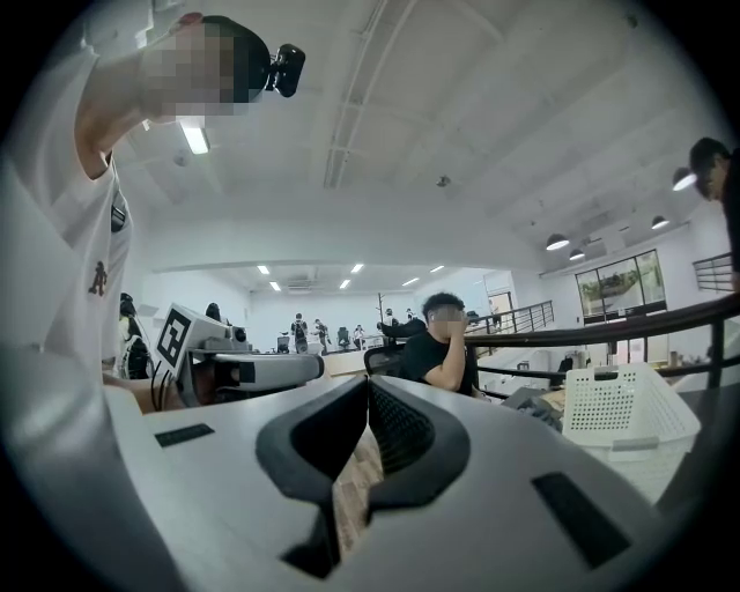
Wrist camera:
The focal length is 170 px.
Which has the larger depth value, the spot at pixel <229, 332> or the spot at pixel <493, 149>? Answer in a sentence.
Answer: Ranking the spot at pixel <229, 332> and the spot at pixel <493, 149> by depth, the farther comes out as the spot at pixel <493, 149>.
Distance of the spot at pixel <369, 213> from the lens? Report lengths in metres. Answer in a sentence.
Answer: The scene depth at the spot at pixel <369, 213> is 2.74 metres.
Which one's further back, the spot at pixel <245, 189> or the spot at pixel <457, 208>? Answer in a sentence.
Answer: Of the pair the spot at pixel <245, 189> and the spot at pixel <457, 208>, the one farther out is the spot at pixel <457, 208>.
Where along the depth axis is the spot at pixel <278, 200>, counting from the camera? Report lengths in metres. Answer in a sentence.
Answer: The image puts the spot at pixel <278, 200> at a depth of 2.29 metres.
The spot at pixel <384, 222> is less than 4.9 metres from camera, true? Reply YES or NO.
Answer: YES
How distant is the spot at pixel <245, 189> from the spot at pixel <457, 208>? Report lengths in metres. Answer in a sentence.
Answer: Going straight from the spot at pixel <457, 208> to the spot at pixel <245, 189> covers 4.04 metres.
